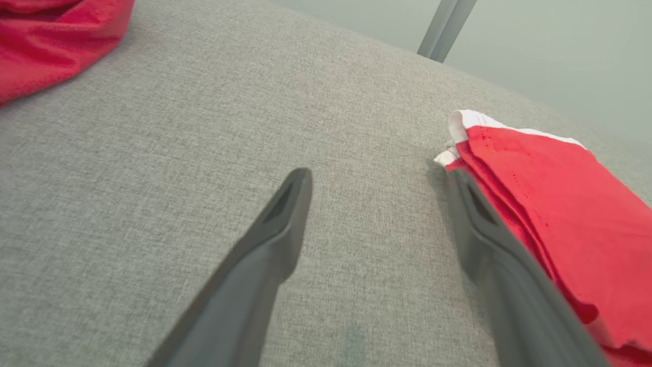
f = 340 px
How big is the depth gap between the garment seen at (591, 235) and the spot at pixel (287, 336) (m)? Use a full sentence. Answer: The depth of the garment seen at (591, 235) minus the depth of the spot at pixel (287, 336) comes out to 0.027 meters.
Taking depth into account, what's the distance between the spot at pixel (571, 39) and the garment seen at (591, 235) (m)? Use a full sentence. Answer: Measured point to point, the spot at pixel (571, 39) and the garment seen at (591, 235) are 0.681 meters apart.
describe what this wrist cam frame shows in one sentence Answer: Two grey gripper fingers reach over a grey fabric-like surface, with a folded red and white cloth on the right and another red cloth at the top left.
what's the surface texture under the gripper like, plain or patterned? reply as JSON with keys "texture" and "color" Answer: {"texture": "fine woven, mottled", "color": "grey"}
farther from camera: the spot at pixel (395, 224) or the spot at pixel (161, 50)? Use a full sentence. Answer: Of the spot at pixel (395, 224) and the spot at pixel (161, 50), the one with the larger depth is the spot at pixel (161, 50).
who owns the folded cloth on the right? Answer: Can't tell who owns it from the photo.
what is distance of the spot at pixel (457, 178) to the camera
[m] Use a full sentence. Answer: The camera depth at the spot at pixel (457, 178) is 0.095 meters.
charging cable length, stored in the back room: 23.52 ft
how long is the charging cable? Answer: The charging cable is 23.52 ft long.
